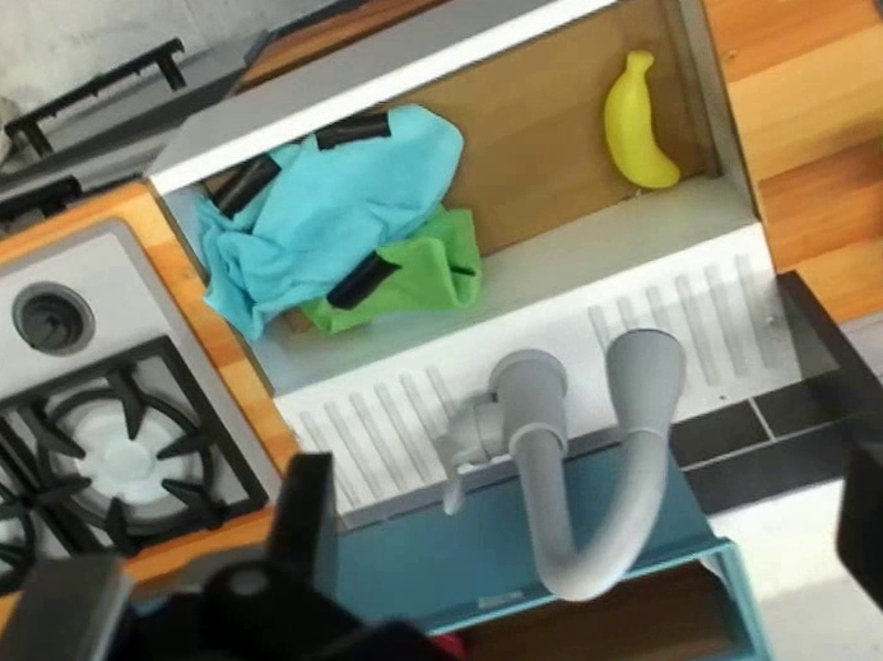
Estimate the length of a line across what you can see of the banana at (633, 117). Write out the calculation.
Actual span ~ 8.2 cm
Edge pixels: (621, 63), (651, 190)
Span in pixels = sqrt((651 - 621)**2 + (190 - 63)**2) = 130 px
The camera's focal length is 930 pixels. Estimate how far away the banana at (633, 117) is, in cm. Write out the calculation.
Distance from the camera = focal length * actual span / span in pixels = 930 * 8.2 / 130 = 58.7 cm
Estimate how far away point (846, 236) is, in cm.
54.5
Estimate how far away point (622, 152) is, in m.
0.592
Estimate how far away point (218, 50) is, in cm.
100.1
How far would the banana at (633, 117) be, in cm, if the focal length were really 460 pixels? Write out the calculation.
Distance from the camera = focal length * actual span / span in pixels = 460 * 8.2 / 130 = 29.0 cm
